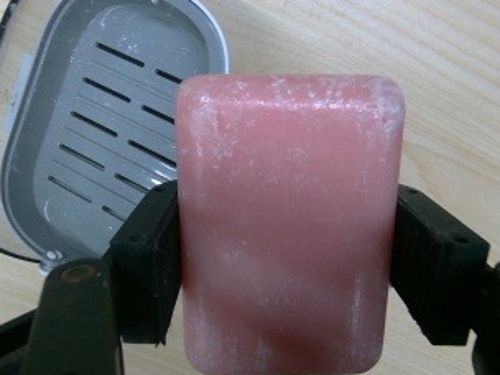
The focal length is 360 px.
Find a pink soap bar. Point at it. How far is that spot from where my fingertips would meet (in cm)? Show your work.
Where the fingertips would meet: pixel (279, 204), depth ≈ 11.2 cm
Pink soap bar: pixel (288, 138), depth ≈ 7.4 cm
Ahead = object depth - fingertip depth = 7.4 - 11.2 = -3.8 cm
Right of the fingertips ≈ -0.1 cm
Down from the fingertips ≈ -1.6 cm
Straight-line distance = sqrt(ahead^2 + right^2 + down^2) = sqrt((-3.8)^2 + (-0.1)^2 + (-1.6)^2) = 4.1 cm
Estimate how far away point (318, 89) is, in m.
0.073
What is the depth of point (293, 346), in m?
0.083
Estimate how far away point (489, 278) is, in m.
0.068
